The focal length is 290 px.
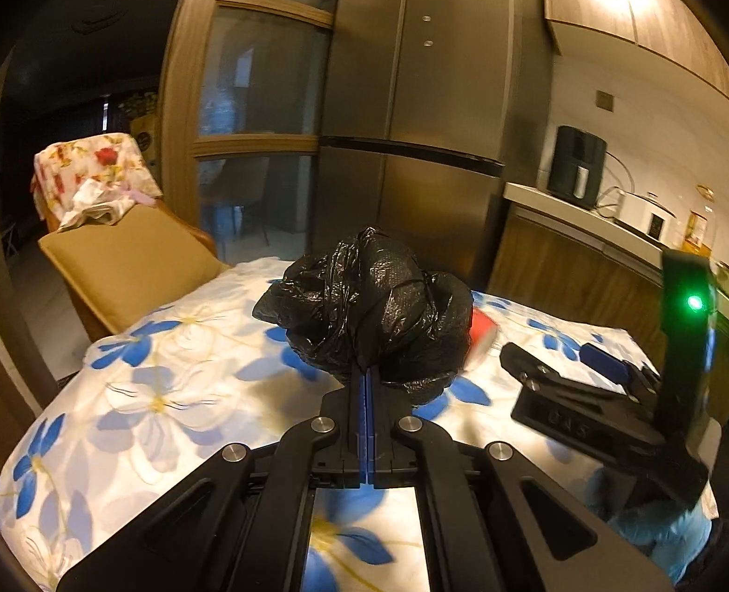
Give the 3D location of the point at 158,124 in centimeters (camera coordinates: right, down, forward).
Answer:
(-65.4, -54.8, 61.3)

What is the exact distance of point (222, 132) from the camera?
791 mm

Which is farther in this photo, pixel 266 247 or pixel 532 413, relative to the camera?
pixel 266 247

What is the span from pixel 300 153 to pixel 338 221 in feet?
1.095

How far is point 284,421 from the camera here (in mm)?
175

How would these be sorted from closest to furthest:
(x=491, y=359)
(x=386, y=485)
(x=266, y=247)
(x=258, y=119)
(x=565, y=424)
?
(x=386, y=485) < (x=565, y=424) < (x=491, y=359) < (x=258, y=119) < (x=266, y=247)

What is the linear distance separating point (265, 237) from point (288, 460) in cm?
120.4

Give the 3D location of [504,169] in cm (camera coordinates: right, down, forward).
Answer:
(39.0, -35.2, 67.7)

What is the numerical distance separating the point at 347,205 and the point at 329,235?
0.172m

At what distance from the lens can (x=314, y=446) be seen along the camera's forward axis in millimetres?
71

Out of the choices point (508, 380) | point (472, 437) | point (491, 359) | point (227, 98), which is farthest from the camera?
point (227, 98)

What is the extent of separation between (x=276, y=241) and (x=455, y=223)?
789 millimetres

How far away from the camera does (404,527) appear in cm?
12.1

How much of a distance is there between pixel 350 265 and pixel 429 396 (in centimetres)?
7.2

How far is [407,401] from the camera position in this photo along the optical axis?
9.4cm

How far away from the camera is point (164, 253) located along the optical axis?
1.759 feet

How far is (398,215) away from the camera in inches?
34.49

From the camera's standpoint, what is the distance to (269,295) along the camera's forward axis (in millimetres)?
147

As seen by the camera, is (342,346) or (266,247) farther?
(266,247)

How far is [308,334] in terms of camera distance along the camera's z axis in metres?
0.133

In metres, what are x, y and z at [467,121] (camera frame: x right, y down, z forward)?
(0.271, -0.460, 0.622)

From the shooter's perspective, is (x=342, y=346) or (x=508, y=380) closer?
(x=342, y=346)
